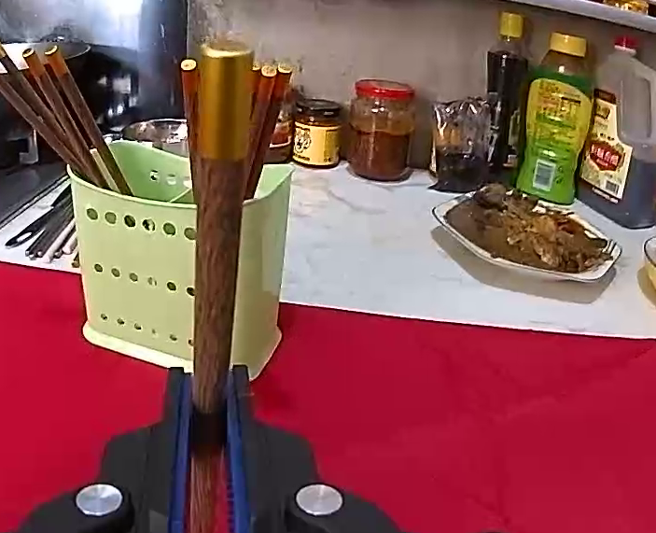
depth at the point at (x=330, y=430) = 35.7 cm
estimated depth of the point at (x=385, y=196) = 75.5 cm
nearer item, the point at (x=375, y=215) vs the point at (x=405, y=400) = the point at (x=405, y=400)
the point at (x=636, y=236) depth (from camera) = 73.7 cm
